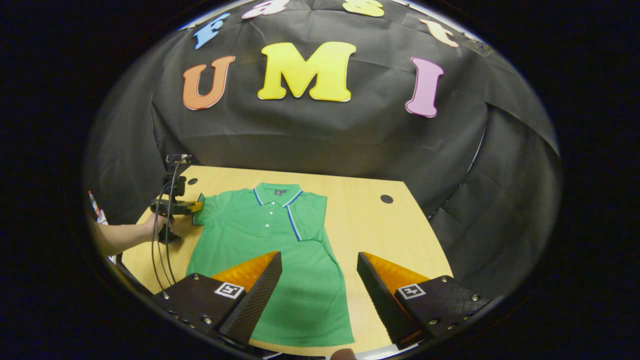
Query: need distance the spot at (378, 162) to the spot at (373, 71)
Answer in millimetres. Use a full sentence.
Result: The spot at (378, 162) and the spot at (373, 71) are 439 mm apart.
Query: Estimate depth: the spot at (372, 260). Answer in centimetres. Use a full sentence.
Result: The spot at (372, 260) has a depth from the camera of 12.0 cm.
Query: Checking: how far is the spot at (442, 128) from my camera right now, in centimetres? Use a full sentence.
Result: The spot at (442, 128) sits 49.7 cm from the camera.
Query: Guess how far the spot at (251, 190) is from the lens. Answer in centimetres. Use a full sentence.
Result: The spot at (251, 190) has a depth from the camera of 57.0 cm.
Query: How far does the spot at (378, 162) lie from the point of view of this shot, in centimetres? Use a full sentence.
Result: The distance between the lens and the spot at (378, 162) is 66.1 cm.
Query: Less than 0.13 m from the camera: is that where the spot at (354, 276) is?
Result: no
